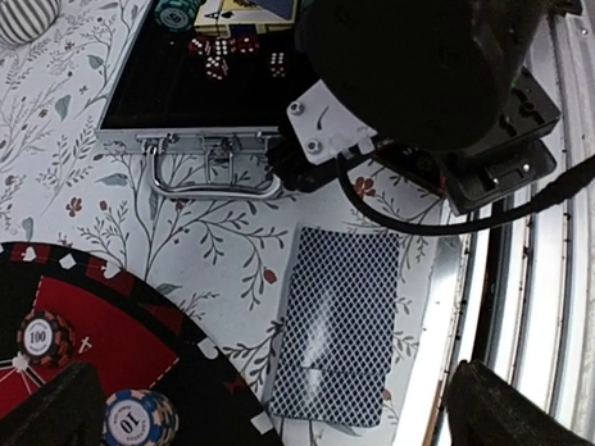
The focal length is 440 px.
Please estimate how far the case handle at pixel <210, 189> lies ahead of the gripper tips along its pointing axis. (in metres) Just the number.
0.210
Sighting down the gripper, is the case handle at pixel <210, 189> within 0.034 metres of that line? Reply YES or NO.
NO
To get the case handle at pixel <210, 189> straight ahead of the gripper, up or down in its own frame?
down
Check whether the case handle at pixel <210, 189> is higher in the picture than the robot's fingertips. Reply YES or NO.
YES
